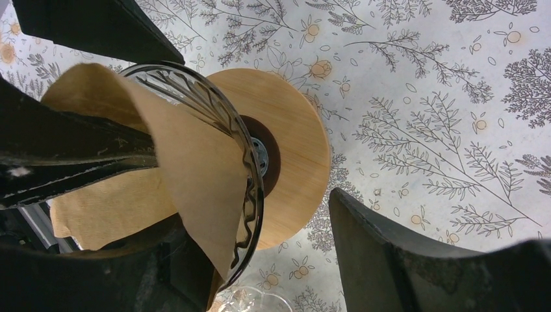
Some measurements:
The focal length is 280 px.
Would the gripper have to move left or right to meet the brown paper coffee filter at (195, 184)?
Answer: That's left.
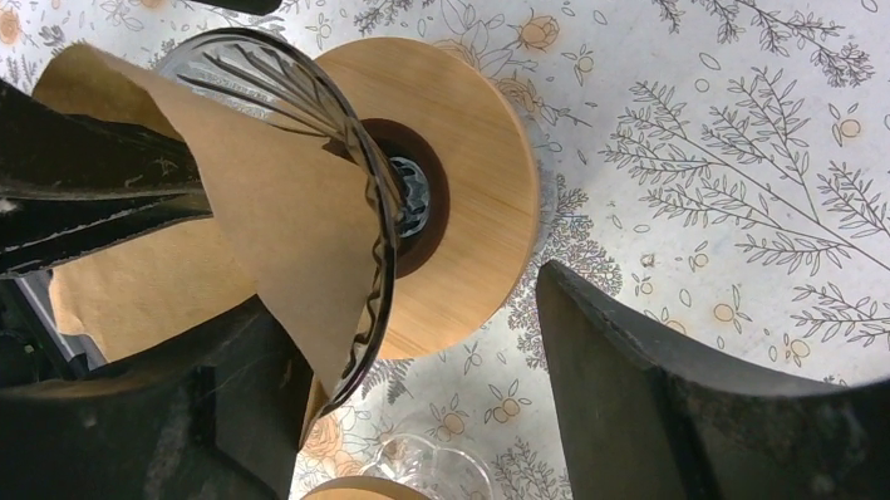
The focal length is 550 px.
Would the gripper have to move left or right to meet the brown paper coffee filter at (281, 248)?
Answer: That's left.
